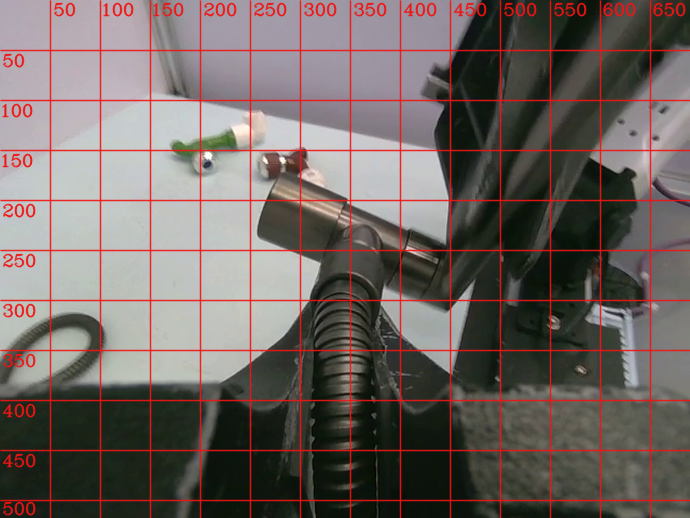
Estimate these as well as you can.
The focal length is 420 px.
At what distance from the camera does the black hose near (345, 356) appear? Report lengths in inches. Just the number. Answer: 4.4
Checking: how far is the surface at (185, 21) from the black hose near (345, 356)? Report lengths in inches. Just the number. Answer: 35.7
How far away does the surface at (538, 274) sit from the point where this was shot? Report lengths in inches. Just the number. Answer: 18.9
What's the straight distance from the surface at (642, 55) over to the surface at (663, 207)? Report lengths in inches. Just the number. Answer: 23.6
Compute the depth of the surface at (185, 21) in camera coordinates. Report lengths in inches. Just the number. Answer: 31.8
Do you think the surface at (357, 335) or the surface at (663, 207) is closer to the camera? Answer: surface at (357, 335)
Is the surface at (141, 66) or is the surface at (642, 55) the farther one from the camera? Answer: surface at (141, 66)
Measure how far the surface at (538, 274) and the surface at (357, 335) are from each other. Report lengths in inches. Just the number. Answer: 16.6
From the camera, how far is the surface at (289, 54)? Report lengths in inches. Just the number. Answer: 30.4
